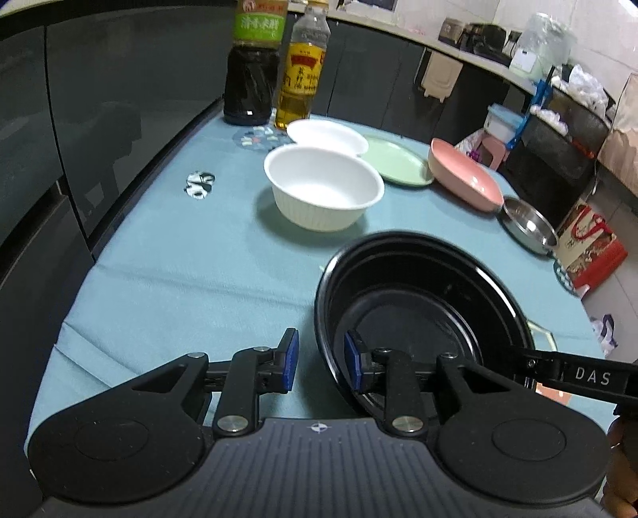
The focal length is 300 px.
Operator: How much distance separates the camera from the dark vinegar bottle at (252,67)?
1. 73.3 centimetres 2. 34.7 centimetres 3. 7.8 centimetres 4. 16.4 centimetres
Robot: 2. 34.7 centimetres
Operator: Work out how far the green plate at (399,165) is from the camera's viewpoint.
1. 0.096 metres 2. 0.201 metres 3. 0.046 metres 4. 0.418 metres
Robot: 4. 0.418 metres
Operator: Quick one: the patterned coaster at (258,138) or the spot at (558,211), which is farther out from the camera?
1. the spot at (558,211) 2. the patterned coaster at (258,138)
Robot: 1. the spot at (558,211)
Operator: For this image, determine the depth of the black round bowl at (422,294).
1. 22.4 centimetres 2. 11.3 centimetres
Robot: 1. 22.4 centimetres
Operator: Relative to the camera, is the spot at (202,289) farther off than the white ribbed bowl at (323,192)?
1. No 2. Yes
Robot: 1. No
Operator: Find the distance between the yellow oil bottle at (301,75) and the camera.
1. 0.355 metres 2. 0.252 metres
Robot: 1. 0.355 metres
